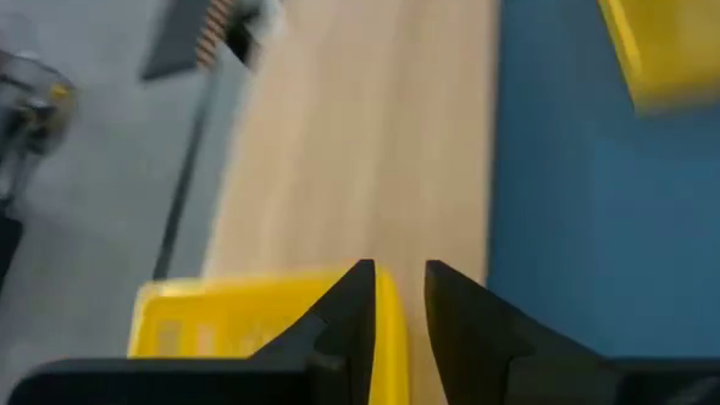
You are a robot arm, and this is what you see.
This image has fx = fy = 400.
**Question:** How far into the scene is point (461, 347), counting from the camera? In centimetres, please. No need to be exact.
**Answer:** It's 7 centimetres away.

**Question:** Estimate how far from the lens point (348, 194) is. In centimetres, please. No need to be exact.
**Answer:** 28 centimetres.

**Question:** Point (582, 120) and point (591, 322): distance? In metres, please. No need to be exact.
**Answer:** Just about 0.14 metres.

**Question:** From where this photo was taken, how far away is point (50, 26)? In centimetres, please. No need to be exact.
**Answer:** 283 centimetres or so.

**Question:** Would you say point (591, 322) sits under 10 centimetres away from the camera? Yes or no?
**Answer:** No

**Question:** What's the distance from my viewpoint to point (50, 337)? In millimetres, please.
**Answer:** Its depth is about 1634 millimetres.

